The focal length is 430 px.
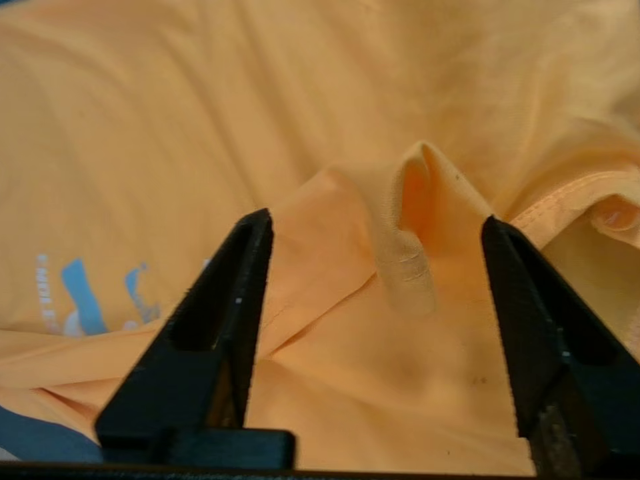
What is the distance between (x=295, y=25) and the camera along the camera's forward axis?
18.2 centimetres

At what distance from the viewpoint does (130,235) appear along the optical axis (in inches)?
10.01

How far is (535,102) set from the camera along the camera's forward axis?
0.140 meters

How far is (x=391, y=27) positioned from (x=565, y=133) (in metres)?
0.073

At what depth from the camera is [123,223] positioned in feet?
0.838

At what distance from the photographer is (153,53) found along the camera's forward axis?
22.6 cm

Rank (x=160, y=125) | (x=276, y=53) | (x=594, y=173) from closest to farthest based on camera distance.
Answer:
(x=594, y=173)
(x=276, y=53)
(x=160, y=125)

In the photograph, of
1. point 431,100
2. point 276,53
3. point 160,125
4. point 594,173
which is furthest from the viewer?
point 160,125

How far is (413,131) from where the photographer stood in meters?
0.160

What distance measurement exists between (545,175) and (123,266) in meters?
0.231

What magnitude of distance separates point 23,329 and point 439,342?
0.304 meters

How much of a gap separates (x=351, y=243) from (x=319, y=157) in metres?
0.042

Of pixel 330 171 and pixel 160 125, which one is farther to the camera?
pixel 160 125

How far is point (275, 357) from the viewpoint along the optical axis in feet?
0.630

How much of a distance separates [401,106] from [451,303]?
0.248ft

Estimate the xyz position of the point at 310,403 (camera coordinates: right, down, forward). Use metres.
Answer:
(-0.005, 0.074, 0.195)

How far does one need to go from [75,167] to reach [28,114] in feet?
0.183

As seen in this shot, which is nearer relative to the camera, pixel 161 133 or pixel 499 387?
pixel 499 387

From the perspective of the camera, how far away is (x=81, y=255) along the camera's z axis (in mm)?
279

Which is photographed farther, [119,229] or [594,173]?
[119,229]

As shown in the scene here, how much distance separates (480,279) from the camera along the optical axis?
146mm

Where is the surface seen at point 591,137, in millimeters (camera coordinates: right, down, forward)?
(83, -32, 127)

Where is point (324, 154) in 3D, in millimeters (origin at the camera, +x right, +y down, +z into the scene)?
(2, -36, 180)
